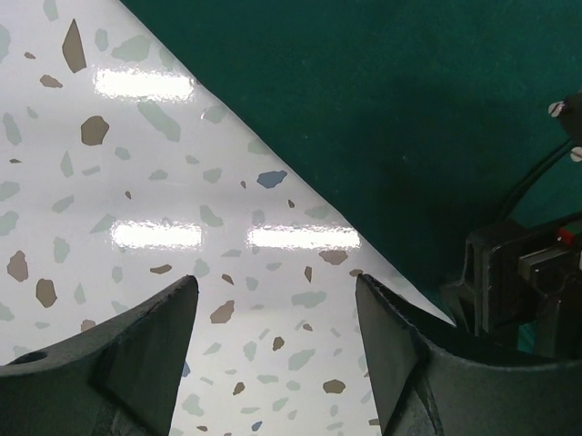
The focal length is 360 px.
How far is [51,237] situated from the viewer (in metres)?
0.221

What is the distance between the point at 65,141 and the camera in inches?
8.16

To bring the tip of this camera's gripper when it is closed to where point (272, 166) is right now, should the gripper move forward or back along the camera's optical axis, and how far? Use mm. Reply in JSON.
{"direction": "forward", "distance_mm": 82}

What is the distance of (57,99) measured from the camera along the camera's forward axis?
20.1 cm

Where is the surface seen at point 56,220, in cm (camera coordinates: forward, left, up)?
(21.9, 15.0, 0.0)

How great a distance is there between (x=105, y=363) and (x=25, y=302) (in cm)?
20.9

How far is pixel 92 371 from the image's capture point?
0.069 m

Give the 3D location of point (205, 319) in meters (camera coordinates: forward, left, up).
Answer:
(0.252, 0.065, -0.070)

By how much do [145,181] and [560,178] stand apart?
0.284 meters

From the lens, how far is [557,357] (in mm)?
148

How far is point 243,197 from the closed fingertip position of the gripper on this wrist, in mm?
97

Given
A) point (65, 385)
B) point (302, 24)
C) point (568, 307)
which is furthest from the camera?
point (302, 24)

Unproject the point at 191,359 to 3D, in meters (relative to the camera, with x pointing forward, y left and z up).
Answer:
(0.259, 0.078, -0.102)

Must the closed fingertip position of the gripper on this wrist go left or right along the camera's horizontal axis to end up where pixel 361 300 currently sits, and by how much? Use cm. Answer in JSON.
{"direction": "right", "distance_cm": 3.3}

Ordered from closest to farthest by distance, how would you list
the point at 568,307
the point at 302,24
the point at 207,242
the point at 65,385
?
the point at 65,385, the point at 568,307, the point at 302,24, the point at 207,242

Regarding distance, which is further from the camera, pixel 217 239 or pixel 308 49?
pixel 217 239

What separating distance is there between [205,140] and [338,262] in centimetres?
12.3

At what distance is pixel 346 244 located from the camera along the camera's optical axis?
0.830 ft

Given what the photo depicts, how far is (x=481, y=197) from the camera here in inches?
9.77

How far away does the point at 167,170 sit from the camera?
0.724 ft

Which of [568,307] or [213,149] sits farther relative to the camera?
[213,149]

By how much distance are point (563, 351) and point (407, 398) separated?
0.104m

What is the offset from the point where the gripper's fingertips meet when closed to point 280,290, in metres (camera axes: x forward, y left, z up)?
(0.107, 0.004, -0.025)

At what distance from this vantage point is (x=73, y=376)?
0.206ft

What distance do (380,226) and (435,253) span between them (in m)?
0.048

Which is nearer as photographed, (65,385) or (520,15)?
(65,385)

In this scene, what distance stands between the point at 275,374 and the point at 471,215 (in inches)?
7.43
